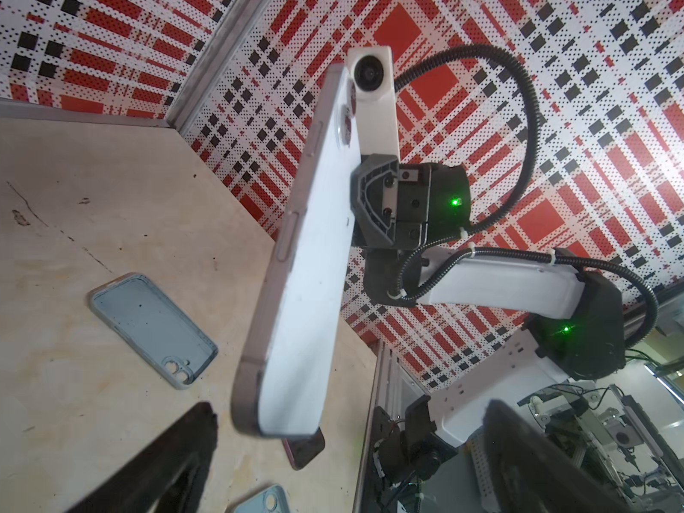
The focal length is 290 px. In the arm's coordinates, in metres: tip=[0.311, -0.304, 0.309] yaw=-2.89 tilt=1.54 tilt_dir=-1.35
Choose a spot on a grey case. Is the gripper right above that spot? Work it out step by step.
Grey case: pixel (130, 303)
Going straight down, the gripper lands: below the picture
Gap right in the picture ~ -0.105 m
Gap up in the picture ~ 0.231 m
Picture right, in the arm's axes = (cos(yaw), sin(yaw)) = (cos(-2.89), sin(-2.89)) = (-0.969, -0.249)
Picture up, in the arm's axes = (-sin(yaw), cos(yaw)) = (0.249, -0.969)
Move = gap right * picture right + gap up * picture up = -0.105 * (-0.969, -0.249) + 0.231 * (0.249, -0.969) = (0.159, -0.198) m
New position = tip + move = (0.311, -0.304) + (0.159, -0.198) = (0.470, -0.502) m
Distance to move = sqrt(0.159**2 + (-0.198)**2) = 0.254 m
Lined up (within 0.02 m)? 0.254 >= 0.02, so no
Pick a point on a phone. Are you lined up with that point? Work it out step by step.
Phone: pixel (301, 447)
Going straight down, the gripper lands: below the picture
Gap right in the picture ~ 0.184 m
Gap up in the picture ~ 0.180 m
Picture right, in the arm's axes = (cos(yaw), sin(yaw)) = (cos(-2.89), sin(-2.89)) = (-0.969, -0.249)
Picture up, in the arm's axes = (-sin(yaw), cos(yaw)) = (0.249, -0.969)
Move = gap right * picture right + gap up * picture up = 0.184 * (-0.969, -0.249) + 0.180 * (0.249, -0.969) = (-0.133, -0.220) m
New position = tip + move = (0.311, -0.304) + (-0.133, -0.220) = (0.178, -0.524) m
Distance to move = sqrt((-0.133)**2 + (-0.220)**2) = 0.257 m
Lined up (within 0.02 m)? 0.257 >= 0.02, so no
